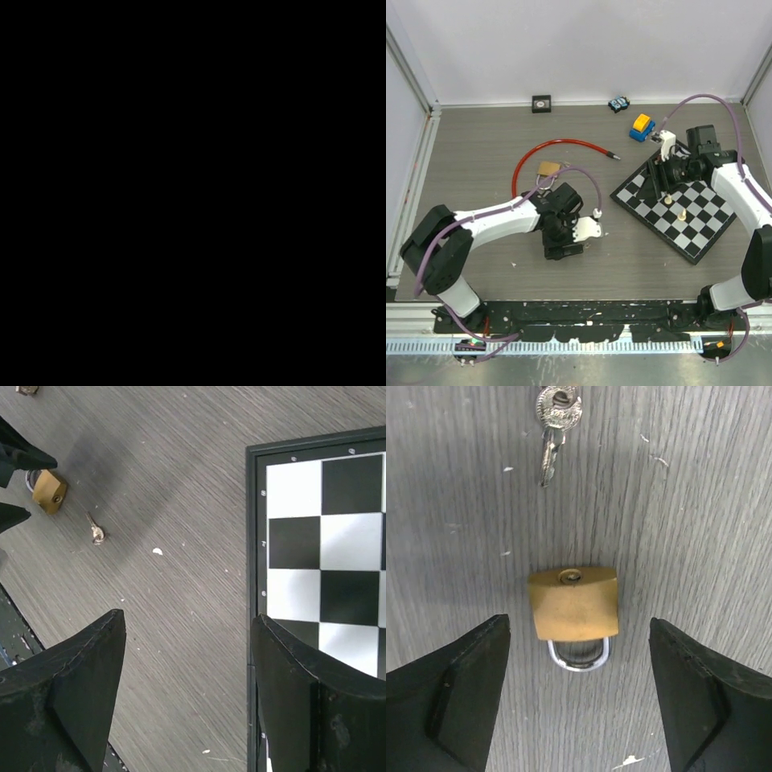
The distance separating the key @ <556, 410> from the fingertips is 0.08 metres.
